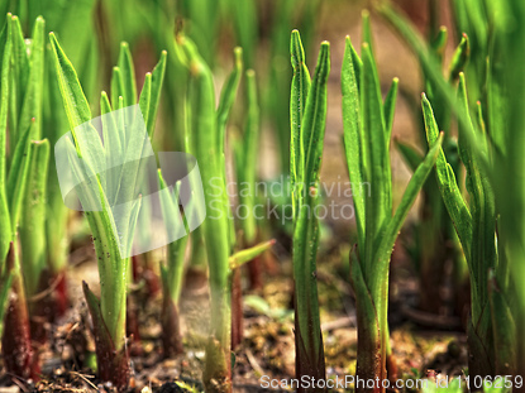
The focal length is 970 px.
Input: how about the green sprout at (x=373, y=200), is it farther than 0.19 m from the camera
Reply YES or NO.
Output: YES.
